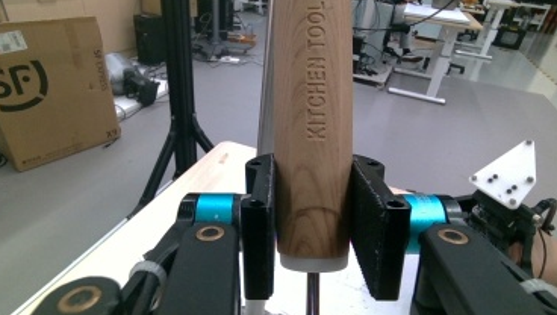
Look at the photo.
Relative to the camera, the handle seen at 312,121 sits at a depth of nine centimetres.
The direct distance between the spot at 462,18 and the handle seen at 312,121 works out to three hundred thirty-five centimetres.
The spot at 462,18 has a depth from the camera of two hundred eighty-one centimetres.
